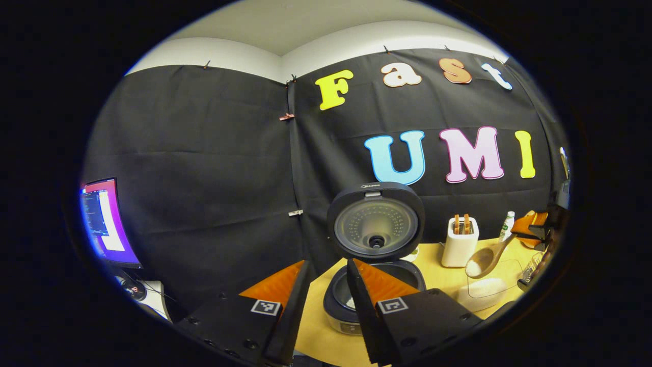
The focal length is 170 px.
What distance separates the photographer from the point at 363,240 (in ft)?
1.392

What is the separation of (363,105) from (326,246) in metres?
1.066

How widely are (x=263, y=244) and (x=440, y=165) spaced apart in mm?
1072

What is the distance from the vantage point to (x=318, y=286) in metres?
0.519

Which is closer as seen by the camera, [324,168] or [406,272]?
[406,272]

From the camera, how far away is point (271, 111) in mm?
992

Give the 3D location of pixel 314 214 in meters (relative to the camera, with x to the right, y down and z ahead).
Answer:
(-0.079, 0.225, 1.074)

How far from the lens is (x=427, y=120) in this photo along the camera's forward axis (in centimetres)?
67.5

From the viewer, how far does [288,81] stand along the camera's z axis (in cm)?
111.7

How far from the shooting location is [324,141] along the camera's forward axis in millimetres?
1006

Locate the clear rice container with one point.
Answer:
(486, 293)

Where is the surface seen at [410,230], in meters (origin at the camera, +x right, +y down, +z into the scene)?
(0.214, 0.128, 0.356)

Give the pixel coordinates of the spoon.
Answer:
[484, 260]

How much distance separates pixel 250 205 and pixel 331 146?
2.045 ft

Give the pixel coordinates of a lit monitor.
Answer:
(104, 221)

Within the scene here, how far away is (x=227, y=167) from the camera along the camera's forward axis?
2.349 ft

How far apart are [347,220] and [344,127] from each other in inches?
28.73

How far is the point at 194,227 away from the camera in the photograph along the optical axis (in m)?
0.530

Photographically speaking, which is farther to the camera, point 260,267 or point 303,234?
point 303,234

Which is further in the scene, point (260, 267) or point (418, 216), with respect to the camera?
point (260, 267)
